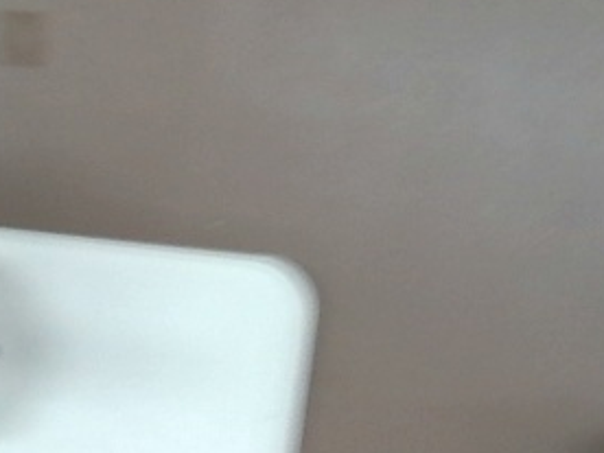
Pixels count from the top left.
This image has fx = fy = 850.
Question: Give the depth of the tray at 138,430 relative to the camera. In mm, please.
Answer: 519 mm

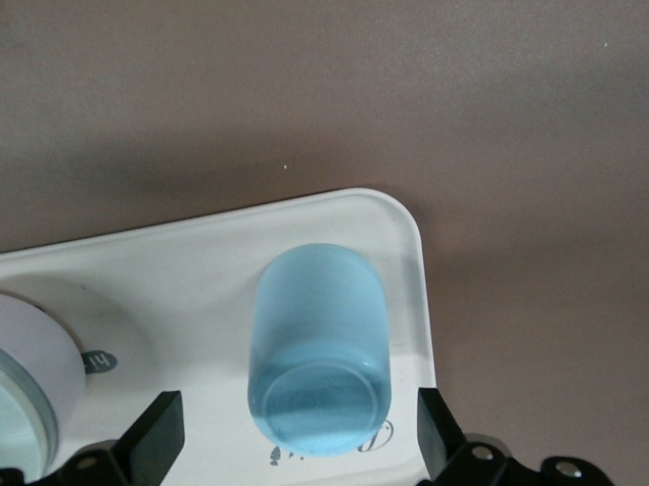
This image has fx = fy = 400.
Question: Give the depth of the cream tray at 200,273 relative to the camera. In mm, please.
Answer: 225 mm

